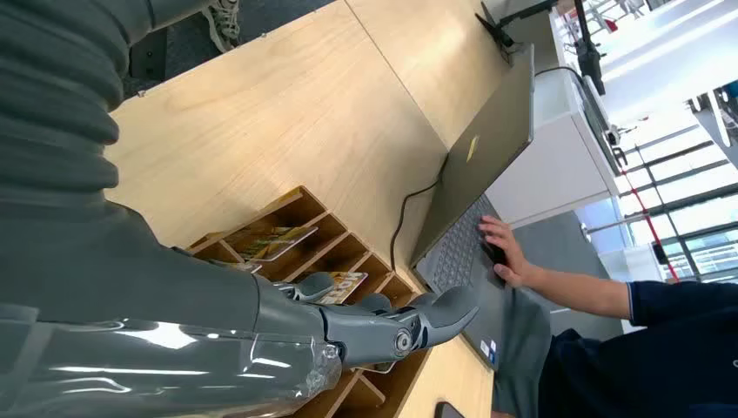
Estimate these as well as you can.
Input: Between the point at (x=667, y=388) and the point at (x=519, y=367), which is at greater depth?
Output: the point at (x=519, y=367)
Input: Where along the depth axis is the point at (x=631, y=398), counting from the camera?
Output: approximately 68 centimeters
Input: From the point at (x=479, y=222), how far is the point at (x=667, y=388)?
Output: approximately 43 centimeters
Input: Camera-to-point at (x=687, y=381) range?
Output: approximately 63 centimeters
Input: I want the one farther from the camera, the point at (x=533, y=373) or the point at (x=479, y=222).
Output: the point at (x=533, y=373)
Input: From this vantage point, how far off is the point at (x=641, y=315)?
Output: approximately 72 centimeters
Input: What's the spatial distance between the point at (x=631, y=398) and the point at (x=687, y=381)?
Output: approximately 9 centimeters
